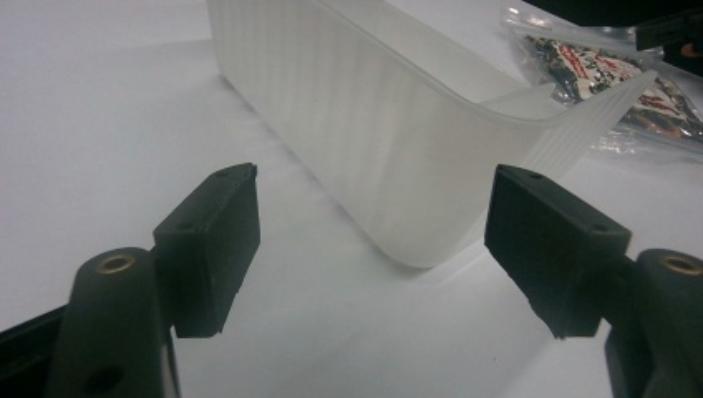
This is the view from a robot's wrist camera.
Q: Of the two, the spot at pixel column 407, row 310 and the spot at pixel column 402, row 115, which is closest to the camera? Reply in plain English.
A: It looks like the spot at pixel column 402, row 115 is nearer.
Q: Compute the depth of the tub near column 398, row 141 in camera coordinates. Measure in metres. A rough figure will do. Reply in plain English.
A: The depth is 0.13 m.
